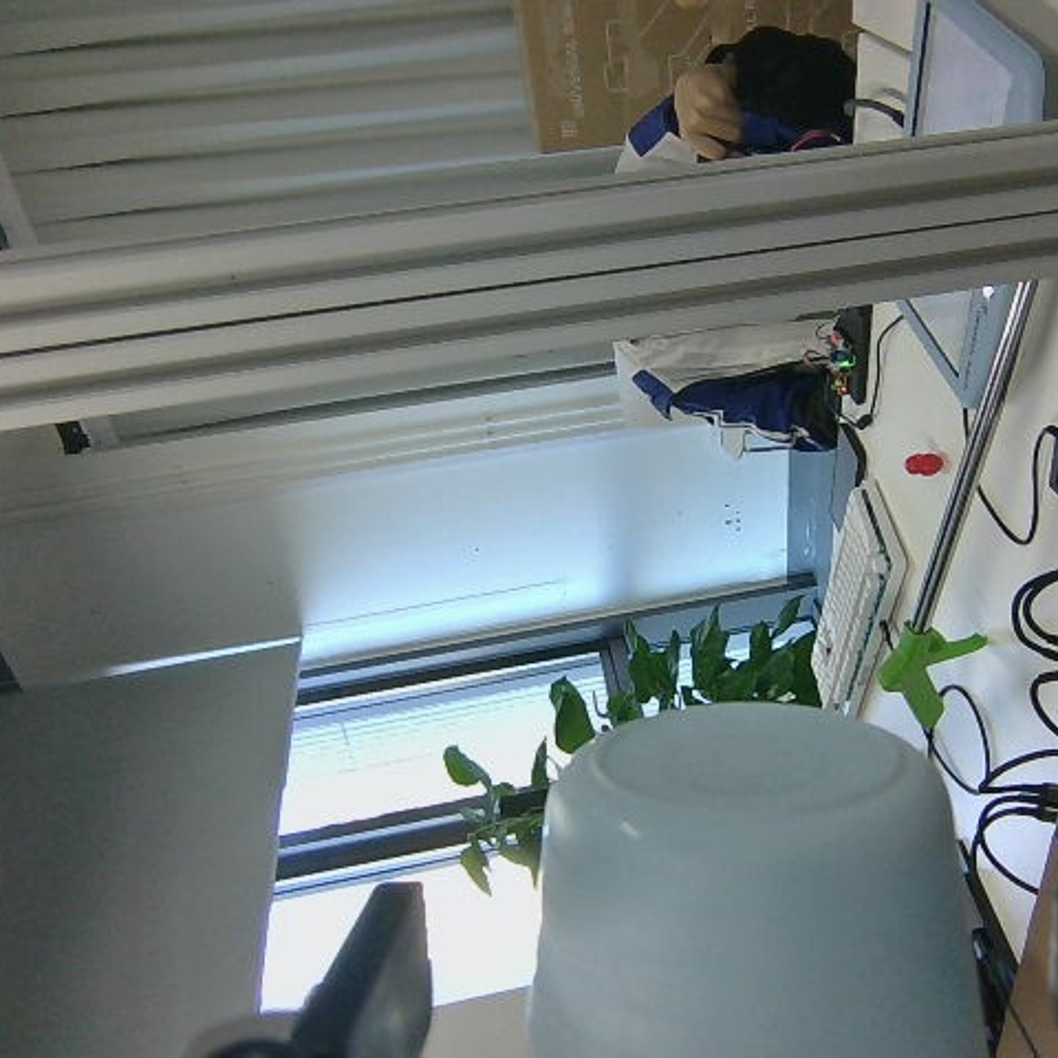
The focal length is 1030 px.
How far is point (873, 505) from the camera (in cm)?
120.6
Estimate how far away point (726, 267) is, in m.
0.416
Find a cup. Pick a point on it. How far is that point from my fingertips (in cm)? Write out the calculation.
Where the fingertips would meet: pixel (734, 898), depth ≈ 16.0 cm
Cup: pixel (752, 882), depth ≈ 11.6 cm
Forward = object depth − fingertip depth = 11.6 − 16.0 = -4.4 cm
Right of the fingertips ≈ -0.1 cm
Down from the fingertips ≈ -1.8 cm
Total distance = √(forward² + right² + down²) = √((-4.4)² + (-0.1)² + (-1.8)²) = 4.8 cm
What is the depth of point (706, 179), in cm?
40.1
